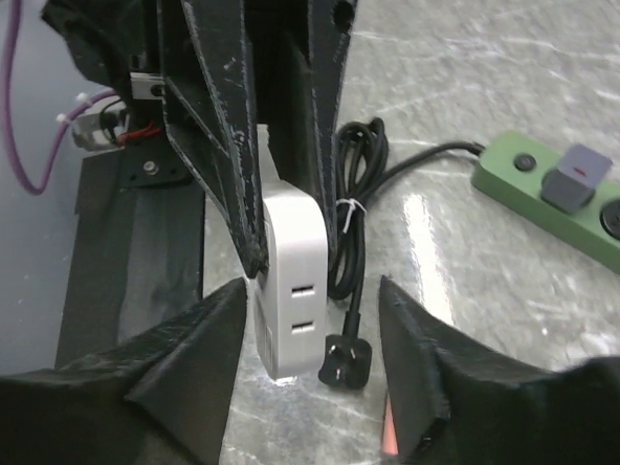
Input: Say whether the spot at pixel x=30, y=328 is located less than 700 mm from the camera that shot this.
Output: yep
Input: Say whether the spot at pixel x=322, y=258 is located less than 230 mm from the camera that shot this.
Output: yep
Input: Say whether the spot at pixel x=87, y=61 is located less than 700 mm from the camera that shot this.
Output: yep
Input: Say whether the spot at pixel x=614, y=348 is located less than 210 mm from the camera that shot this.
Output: nope
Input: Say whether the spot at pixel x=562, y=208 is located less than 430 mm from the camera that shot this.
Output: yep
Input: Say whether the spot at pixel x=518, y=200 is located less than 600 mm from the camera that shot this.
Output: yep
